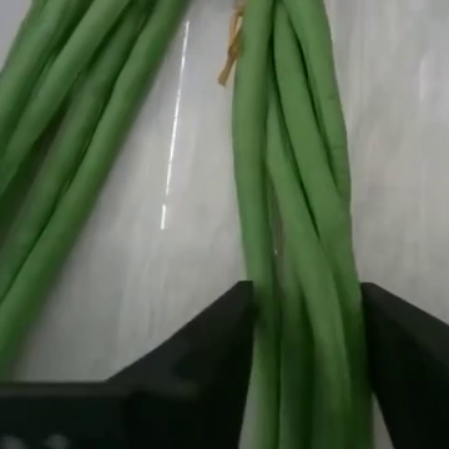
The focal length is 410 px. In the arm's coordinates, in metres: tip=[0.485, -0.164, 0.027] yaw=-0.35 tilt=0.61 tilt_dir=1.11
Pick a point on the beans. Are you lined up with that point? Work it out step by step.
Beans: at (304, 327)
Where the gripper would land if it went straight down: (307, 298)
Gap right in the picture: about -0.002 m
Gap up in the picture: about -0.007 m
Picture right, in the arm's axes = (cos(yaw), sin(yaw)) = (cos(-0.35), sin(-0.35)) = (0.939, -0.343)
Picture up, in the arm's axes = (-sin(yaw), cos(yaw)) = (0.343, 0.939)
Move = gap right * picture right + gap up * picture up = -0.002 * (0.939, -0.343) + (-0.007) * (0.343, 0.939) = (-0.004, -0.006) m
Goal = tip + move = (0.485, -0.164) + (-0.004, -0.006) = (0.481, -0.170) m
Distance to move = sqrt((-0.004)^2 + (-0.006)^2) = 0.007 m
Lined up (within 0.02 m)? 0.007 < 0.02, so yes
